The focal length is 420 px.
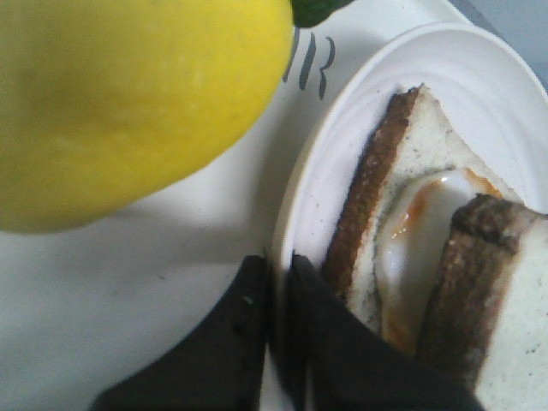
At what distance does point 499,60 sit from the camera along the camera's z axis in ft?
0.60

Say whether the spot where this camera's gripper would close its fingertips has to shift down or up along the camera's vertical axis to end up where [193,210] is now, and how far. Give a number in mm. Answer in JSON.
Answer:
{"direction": "up", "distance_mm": 26}

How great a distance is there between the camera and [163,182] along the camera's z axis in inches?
3.24

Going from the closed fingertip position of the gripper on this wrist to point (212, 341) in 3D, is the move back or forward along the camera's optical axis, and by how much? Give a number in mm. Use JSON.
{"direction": "back", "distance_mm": 45}

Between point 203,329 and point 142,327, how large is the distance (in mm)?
51

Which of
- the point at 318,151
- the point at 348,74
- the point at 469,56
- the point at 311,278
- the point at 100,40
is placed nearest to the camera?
the point at 100,40

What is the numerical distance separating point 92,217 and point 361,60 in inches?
6.35

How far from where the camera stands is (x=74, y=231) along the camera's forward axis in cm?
10.8

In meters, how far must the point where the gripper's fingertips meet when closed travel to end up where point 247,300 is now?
0.03

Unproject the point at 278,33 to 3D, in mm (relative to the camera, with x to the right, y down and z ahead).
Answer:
(1, -34, 92)

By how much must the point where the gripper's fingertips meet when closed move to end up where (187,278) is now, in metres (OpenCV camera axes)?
(-0.026, -0.005, 0.014)

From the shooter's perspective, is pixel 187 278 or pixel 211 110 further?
pixel 187 278

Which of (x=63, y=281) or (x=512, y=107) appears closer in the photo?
(x=63, y=281)

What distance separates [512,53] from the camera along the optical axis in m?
0.18

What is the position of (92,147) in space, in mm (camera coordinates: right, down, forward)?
(-29, -6, 67)

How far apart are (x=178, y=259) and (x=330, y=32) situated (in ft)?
0.41

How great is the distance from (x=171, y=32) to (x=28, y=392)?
0.09m

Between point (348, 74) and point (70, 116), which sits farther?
point (348, 74)

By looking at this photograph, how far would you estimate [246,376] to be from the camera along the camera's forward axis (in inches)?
2.38

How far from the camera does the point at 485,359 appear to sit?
12.8cm

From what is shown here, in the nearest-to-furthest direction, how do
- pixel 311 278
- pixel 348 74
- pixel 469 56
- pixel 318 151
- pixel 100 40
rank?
1. pixel 100 40
2. pixel 311 278
3. pixel 318 151
4. pixel 469 56
5. pixel 348 74

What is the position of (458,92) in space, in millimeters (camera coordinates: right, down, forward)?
(82, -43, 190)

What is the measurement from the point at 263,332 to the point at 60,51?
0.06 meters

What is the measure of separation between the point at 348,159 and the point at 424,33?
0.05 m

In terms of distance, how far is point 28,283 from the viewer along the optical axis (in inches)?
3.95

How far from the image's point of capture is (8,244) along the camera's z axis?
3.86 inches

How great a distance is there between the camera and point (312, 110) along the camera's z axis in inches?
7.02
